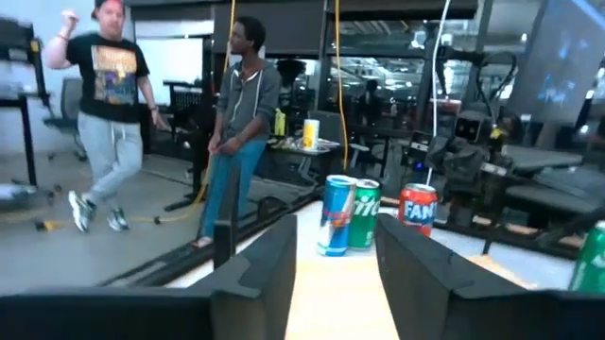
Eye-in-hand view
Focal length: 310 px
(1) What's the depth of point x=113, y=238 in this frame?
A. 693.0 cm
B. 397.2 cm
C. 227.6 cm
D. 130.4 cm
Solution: C.
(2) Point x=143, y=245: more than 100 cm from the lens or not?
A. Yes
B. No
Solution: A.
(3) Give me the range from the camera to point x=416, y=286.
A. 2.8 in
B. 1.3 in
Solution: A.
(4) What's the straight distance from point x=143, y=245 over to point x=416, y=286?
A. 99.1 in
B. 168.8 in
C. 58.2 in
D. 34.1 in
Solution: A.
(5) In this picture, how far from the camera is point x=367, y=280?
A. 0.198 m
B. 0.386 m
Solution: B.
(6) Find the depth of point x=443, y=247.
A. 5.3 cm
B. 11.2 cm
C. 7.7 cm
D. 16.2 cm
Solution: C.
